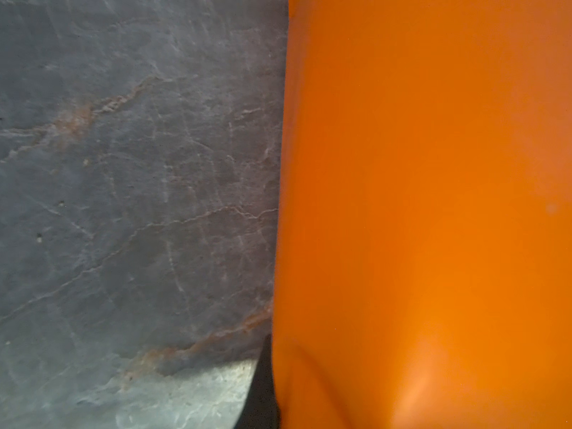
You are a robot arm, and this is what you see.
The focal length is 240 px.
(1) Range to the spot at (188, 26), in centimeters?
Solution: About 10.5 centimeters
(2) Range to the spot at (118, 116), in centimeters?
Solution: About 9.9 centimeters
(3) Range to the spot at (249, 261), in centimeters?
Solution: About 11.4 centimeters
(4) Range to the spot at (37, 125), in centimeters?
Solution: About 9.2 centimeters
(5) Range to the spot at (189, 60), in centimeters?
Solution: About 10.5 centimeters
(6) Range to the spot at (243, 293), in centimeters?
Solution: About 11.4 centimeters
